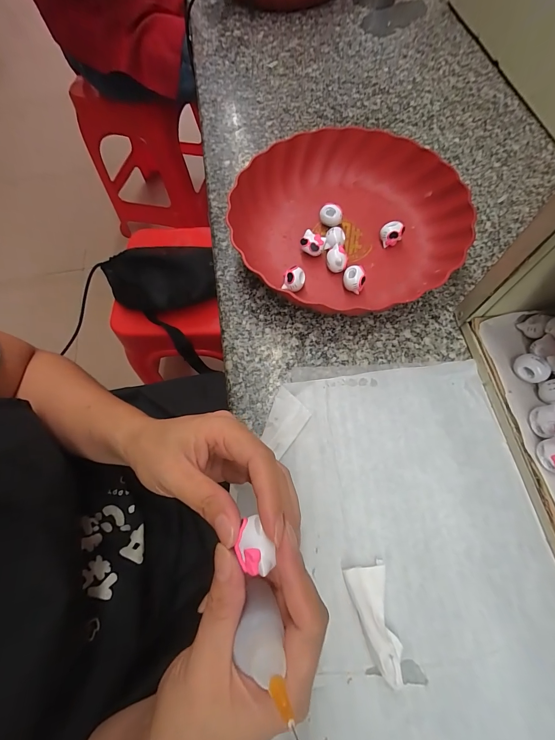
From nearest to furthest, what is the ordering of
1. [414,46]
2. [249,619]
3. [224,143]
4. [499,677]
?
[249,619]
[499,677]
[224,143]
[414,46]

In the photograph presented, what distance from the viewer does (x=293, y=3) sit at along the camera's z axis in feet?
1.91

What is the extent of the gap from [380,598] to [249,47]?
80.3cm

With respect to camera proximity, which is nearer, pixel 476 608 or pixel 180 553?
pixel 476 608

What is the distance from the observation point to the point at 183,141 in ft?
4.81

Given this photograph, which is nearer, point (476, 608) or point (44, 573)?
point (44, 573)

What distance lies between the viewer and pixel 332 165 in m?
0.39

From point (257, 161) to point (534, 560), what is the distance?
1.484ft

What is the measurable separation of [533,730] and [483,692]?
0.03m

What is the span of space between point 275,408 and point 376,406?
90mm

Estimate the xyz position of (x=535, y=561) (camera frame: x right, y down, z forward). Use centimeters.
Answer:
(19.3, 14.3, 23.8)

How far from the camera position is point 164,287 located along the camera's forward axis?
0.62 meters

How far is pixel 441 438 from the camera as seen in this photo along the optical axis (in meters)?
0.27

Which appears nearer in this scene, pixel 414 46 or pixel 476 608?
pixel 476 608

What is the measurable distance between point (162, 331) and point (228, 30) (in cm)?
56.4

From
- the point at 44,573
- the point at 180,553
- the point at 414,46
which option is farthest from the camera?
the point at 414,46

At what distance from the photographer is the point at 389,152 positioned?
0.37 m

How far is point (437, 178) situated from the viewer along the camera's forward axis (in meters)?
0.35

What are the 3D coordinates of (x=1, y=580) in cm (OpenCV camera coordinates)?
(-14.9, 11.4, 17.2)

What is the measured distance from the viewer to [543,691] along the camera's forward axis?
0.680 feet

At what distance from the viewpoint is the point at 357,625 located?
0.23 m

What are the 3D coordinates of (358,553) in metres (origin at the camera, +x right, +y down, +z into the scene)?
(0.062, 0.140, 0.243)

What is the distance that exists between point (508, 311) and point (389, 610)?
264 mm
